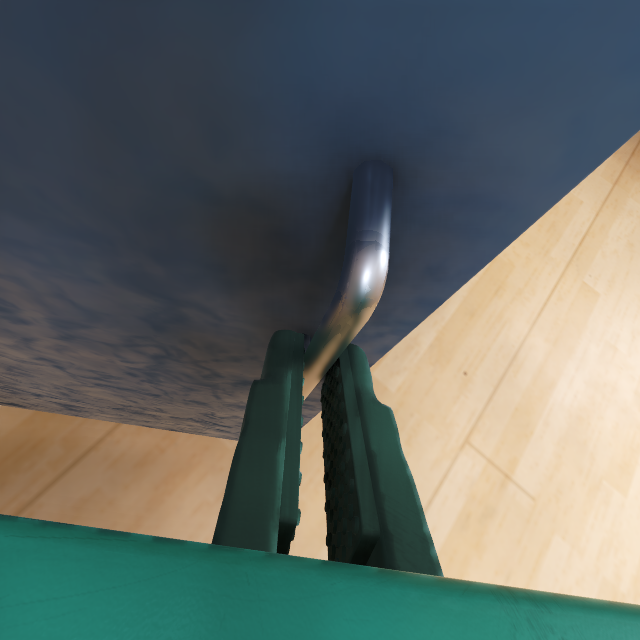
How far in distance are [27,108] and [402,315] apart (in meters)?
0.132

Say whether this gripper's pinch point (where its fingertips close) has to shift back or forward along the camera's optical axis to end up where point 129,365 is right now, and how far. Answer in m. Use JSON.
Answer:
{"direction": "forward", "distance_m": 0.134}

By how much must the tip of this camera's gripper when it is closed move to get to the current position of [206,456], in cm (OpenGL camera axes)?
(-22.0, -25.9, -57.8)

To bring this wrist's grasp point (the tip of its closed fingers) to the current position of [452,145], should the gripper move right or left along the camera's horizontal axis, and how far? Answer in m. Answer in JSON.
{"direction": "right", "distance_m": 0.032}

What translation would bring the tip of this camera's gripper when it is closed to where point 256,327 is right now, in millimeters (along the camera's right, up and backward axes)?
(-29, 4, -39)

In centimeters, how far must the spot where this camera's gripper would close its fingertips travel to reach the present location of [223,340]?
8.0

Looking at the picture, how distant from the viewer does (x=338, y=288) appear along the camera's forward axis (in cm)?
8.0

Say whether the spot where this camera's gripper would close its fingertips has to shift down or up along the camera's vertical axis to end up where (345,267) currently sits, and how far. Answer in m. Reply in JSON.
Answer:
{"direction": "up", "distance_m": 0.019}

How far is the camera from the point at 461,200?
0.095 meters

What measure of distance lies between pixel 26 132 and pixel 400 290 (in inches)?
4.65

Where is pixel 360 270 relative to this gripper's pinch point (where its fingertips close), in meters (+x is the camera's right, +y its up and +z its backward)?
(0.011, 0.018, 0.070)

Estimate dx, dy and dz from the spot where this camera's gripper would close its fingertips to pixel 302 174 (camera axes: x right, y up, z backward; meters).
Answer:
(-0.002, 0.045, 0.053)

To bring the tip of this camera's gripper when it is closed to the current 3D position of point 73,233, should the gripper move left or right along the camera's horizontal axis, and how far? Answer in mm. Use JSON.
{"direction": "left", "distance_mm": 83}

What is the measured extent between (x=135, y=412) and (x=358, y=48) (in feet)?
1.726

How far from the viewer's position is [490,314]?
1008 mm

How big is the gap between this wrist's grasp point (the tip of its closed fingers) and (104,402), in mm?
410

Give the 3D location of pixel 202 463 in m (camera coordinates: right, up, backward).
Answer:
(-0.228, -0.279, -0.718)

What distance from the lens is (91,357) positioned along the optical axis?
0.273m

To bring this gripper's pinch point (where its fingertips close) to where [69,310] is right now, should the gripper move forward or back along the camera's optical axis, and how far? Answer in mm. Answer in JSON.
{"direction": "forward", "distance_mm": 49}

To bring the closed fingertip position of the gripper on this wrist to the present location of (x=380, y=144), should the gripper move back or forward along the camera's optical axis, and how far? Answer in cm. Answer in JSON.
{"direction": "back", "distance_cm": 6.3}
